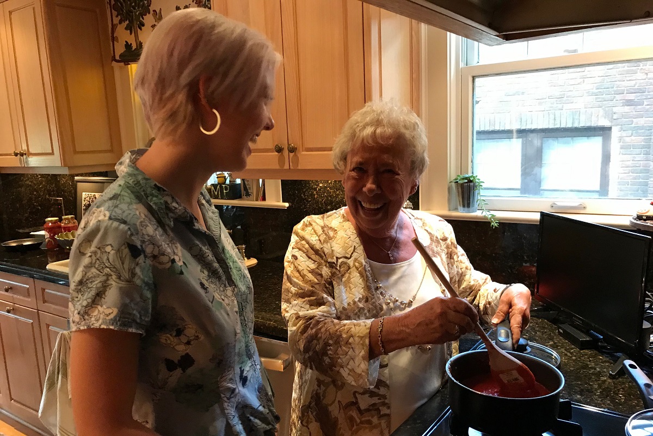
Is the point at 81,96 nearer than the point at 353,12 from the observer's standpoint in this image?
No

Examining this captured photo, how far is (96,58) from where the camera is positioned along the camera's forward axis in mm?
2971

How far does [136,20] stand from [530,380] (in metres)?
2.77

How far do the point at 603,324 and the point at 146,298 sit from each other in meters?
1.20

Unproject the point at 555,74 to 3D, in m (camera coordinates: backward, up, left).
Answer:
(-1.86, 0.57, -0.91)

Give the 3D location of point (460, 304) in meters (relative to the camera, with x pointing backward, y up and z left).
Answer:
(-0.95, -0.17, -0.27)

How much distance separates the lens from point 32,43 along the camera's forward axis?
2.83 metres

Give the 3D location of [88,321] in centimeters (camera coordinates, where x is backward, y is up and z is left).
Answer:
(-67, -15, 34)

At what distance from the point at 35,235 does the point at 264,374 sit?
2.86m

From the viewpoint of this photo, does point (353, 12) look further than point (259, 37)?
Yes

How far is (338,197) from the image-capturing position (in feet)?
7.45

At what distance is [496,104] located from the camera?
200cm

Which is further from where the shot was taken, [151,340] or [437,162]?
[437,162]

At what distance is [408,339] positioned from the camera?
989 mm

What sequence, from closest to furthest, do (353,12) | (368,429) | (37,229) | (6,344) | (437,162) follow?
(368,429) < (353,12) < (437,162) < (6,344) < (37,229)

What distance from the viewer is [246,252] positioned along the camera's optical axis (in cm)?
261

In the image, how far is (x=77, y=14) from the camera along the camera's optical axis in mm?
2846

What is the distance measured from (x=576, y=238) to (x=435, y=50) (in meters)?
0.98

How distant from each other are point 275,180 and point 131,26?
1.33 m

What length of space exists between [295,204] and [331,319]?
4.49 feet

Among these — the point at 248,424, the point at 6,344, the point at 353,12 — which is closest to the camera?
the point at 248,424

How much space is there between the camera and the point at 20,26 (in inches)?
113

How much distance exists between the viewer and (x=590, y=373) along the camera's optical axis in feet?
3.98
